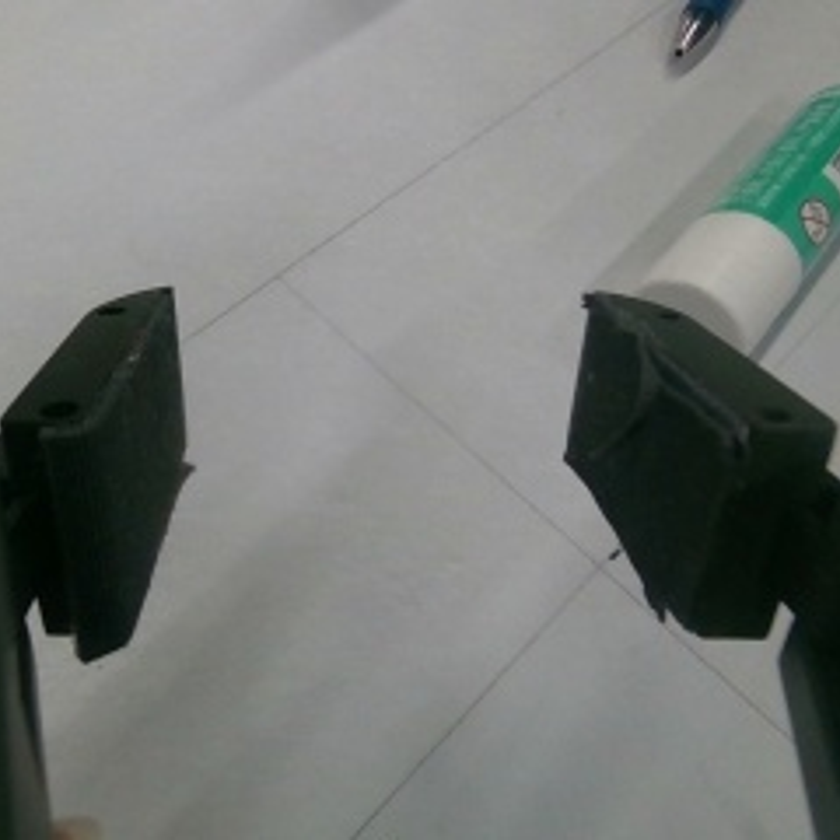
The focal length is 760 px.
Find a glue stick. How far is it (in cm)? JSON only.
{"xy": [729, 274], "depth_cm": 14.7}
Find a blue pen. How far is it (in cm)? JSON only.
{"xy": [687, 40], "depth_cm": 21.1}
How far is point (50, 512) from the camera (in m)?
0.077
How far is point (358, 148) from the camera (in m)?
0.193
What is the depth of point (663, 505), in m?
0.090
